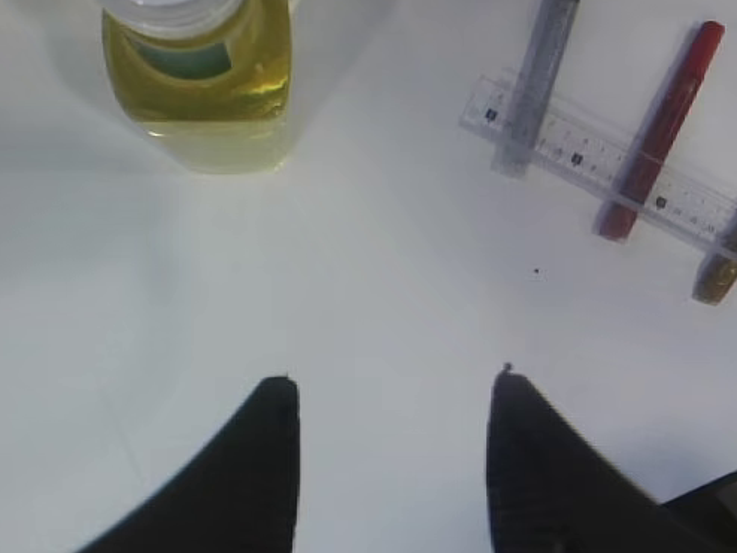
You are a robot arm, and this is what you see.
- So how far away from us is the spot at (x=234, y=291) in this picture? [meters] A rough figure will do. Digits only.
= 0.37
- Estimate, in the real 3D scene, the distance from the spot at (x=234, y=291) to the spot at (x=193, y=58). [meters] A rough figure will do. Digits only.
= 0.18
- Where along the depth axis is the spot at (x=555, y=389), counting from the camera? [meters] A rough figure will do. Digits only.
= 0.39
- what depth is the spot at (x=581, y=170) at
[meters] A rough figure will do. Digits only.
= 0.39
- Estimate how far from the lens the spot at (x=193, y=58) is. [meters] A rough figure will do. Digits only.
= 0.20
